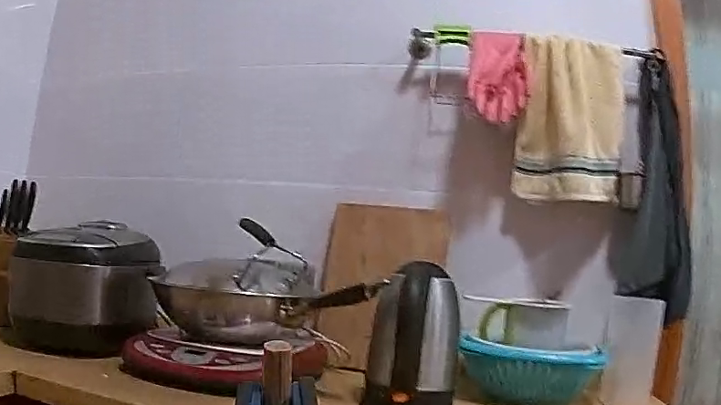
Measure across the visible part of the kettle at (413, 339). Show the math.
True size ≈ 13.0 cm
Opposite edges: (371, 335), (457, 344)
Apparent size = √((457 − 371)² + (344 − 335)²) = 86 px
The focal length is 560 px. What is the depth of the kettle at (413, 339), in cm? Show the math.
Distance from the camera = focal length × true size ÷ apparent size = 560 × 13.0 ÷ 86 = 84.7 cm
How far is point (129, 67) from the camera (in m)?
1.460
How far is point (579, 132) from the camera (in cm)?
98.2
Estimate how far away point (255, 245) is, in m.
1.310
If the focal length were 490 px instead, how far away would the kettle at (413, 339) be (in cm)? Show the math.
Distance from the camera = focal length × true size ÷ apparent size = 490 × 13.0 ÷ 86 = 74.1 cm
